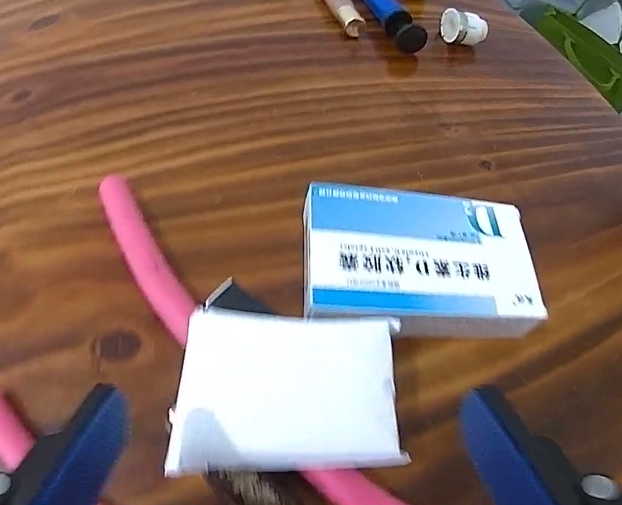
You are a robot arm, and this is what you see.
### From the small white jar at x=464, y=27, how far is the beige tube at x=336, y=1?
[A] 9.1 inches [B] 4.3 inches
[B]

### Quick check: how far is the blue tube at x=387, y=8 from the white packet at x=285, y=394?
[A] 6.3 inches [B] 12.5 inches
[B]

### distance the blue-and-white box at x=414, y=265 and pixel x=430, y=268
0.3 inches

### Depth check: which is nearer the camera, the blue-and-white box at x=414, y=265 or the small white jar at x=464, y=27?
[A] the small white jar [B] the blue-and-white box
[B]

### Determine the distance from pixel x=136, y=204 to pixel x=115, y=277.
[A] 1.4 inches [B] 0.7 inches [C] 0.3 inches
[A]

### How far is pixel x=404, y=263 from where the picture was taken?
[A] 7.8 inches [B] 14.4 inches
[A]

